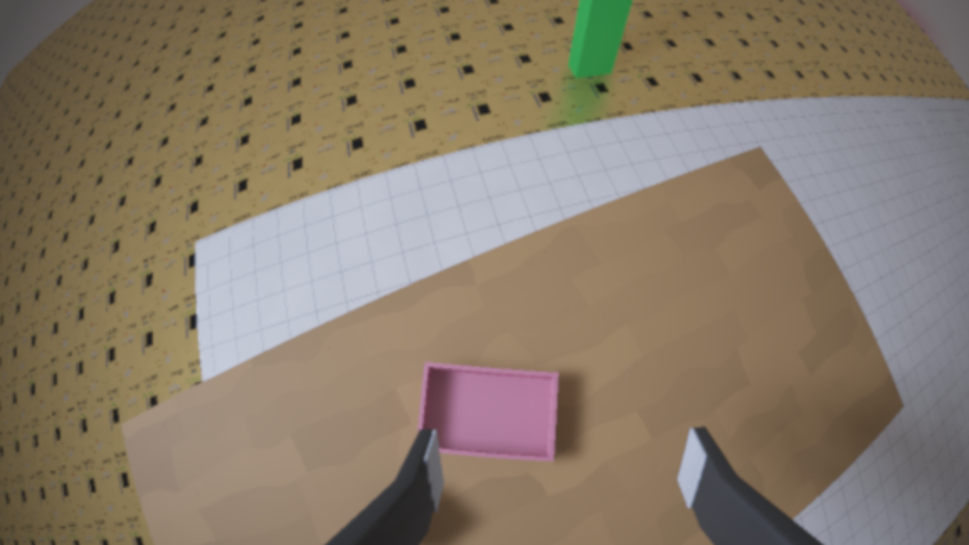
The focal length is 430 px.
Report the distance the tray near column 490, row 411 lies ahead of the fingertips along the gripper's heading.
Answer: 5.6 in
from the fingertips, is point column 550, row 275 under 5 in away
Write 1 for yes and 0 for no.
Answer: 0
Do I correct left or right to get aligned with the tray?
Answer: Left
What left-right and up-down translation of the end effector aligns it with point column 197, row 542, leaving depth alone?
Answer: 11.3 in left, 7.0 in down
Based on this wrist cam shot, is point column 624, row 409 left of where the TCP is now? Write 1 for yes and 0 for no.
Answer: 0
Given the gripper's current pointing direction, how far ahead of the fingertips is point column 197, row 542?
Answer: 1.9 in
